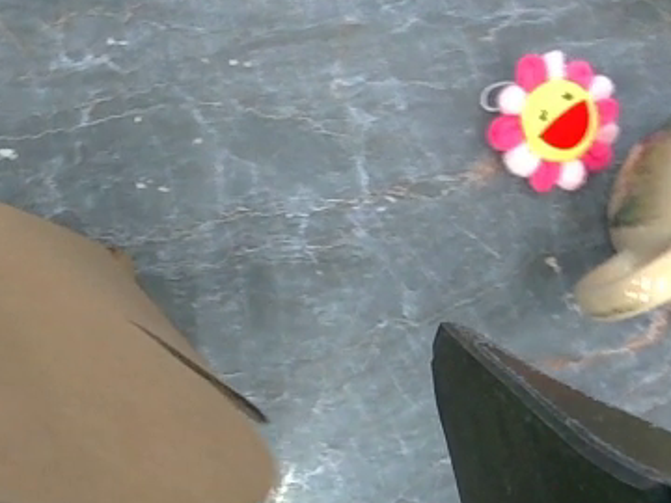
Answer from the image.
Viewing the camera frame through a mirror by mistake, on which side of the gripper would the flower-shaped toy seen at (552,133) seem to be, left or right?
A. left
B. right
-> A.
To move the flower-shaped toy farther from the frame's centre, would a left or right pan of the camera help?
A. left
B. right
-> A.
